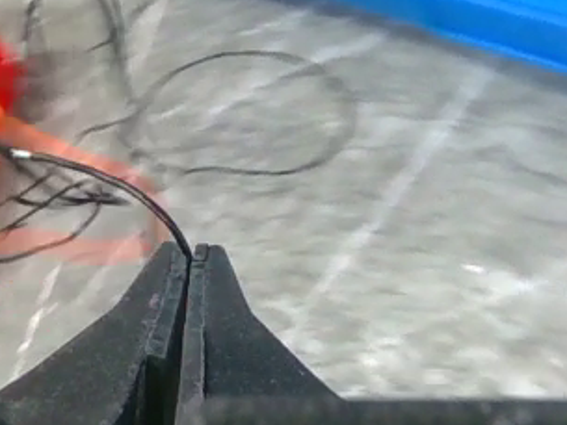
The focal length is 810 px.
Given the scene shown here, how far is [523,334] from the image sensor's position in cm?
31.7

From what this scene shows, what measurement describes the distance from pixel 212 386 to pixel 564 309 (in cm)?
26.0

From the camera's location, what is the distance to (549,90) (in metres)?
0.351

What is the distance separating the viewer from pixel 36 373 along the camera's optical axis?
8.9 centimetres

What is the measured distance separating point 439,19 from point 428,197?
0.251ft

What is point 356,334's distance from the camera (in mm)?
343

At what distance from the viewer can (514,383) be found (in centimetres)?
31.2

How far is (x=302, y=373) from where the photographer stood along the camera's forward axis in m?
0.088

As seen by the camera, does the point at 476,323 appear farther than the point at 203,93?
No

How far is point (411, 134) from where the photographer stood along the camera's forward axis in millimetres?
369

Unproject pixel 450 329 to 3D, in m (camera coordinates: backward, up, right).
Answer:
(-0.329, -0.046, 0.065)

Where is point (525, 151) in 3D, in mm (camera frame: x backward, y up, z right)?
(-345, 26, 100)

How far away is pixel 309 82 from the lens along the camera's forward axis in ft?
1.318

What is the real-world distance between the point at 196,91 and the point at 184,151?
0.035m

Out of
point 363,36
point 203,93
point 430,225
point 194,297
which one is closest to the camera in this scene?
point 194,297

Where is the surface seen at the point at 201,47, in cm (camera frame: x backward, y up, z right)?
(-44.0, 9.2, -4.6)

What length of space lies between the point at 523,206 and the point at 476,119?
4.7 cm

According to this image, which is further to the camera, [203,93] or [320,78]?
[203,93]

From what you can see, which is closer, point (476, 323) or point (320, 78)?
point (476, 323)

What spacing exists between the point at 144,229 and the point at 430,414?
381mm

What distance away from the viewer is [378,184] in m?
0.365

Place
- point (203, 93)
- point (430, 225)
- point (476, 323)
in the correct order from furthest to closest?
1. point (203, 93)
2. point (430, 225)
3. point (476, 323)

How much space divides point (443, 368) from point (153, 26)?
0.847 ft
